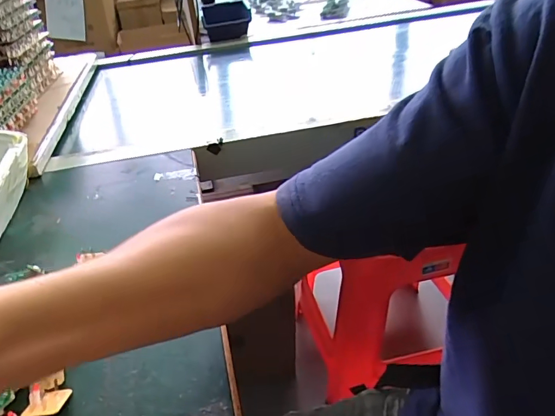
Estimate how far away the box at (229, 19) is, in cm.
107.1
